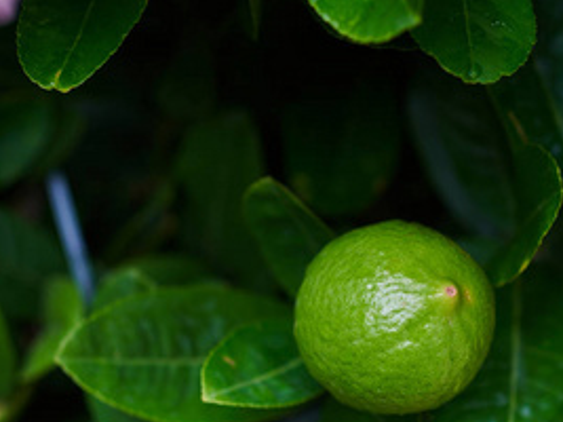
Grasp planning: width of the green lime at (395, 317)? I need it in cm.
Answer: Looks like 4.5 centimeters.
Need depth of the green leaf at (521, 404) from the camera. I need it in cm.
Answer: Close to 34.0 centimeters.
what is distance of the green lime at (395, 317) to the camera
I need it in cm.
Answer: It's roughly 30.7 centimeters from the lens.
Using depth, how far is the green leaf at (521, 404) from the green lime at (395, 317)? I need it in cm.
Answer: Best guess: 5.0 centimeters.
